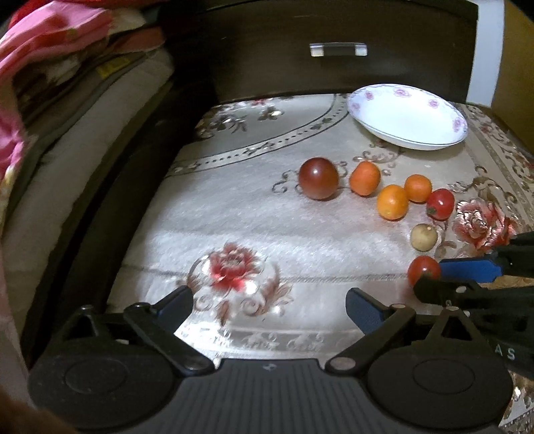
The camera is 184 millimetres above the work surface.
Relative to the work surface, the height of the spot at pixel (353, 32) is 128 millimetres.
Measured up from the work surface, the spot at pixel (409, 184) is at 19 millimetres.
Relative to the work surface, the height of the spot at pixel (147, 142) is 45 millimetres.
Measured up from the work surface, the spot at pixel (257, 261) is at 0 millimetres.
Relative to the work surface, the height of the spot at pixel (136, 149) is 53 millimetres.
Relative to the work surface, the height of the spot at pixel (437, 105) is 34 millimetres.
